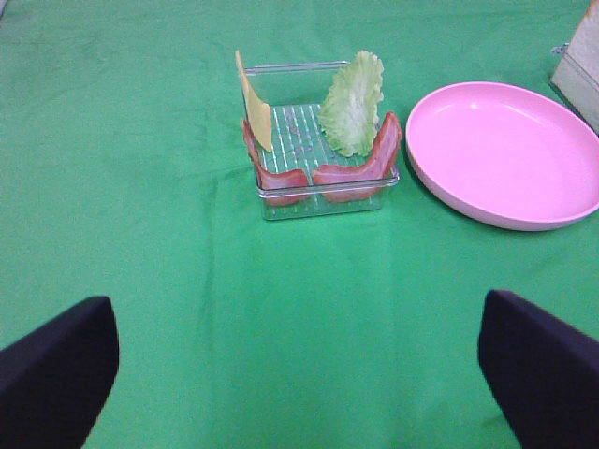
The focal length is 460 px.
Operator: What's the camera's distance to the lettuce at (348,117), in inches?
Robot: approximately 19.4 inches
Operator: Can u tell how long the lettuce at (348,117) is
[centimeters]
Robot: approximately 11.0 centimeters
